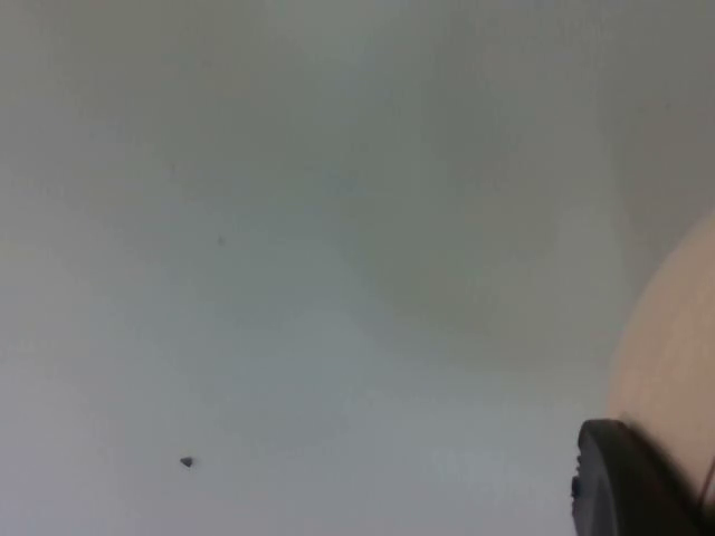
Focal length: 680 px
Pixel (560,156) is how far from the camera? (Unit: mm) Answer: Approximately 210 mm.
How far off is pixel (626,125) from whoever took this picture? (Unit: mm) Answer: Approximately 213 mm.
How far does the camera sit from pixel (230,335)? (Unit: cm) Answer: Approximately 21.7 cm.
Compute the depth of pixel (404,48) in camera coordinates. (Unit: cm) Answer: Approximately 20.1 cm.
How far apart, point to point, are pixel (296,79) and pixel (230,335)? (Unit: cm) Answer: Approximately 8.1 cm.
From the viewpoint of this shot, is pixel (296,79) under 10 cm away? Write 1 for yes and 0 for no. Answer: 0
